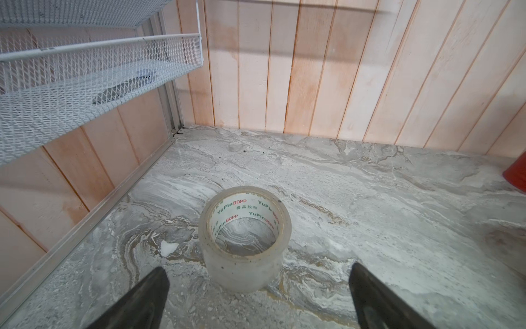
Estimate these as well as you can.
<question>The tape roll — how wide is it in reality? Answer in cm. Use a full sentence.</question>
<answer>The tape roll has a width of 8.7 cm.</answer>
<question>I'd like the distance from the camera to the tape roll. Answer in cm. Use a full sentence.</question>
<answer>From where the picture was taken, the tape roll is about 15.9 cm away.</answer>
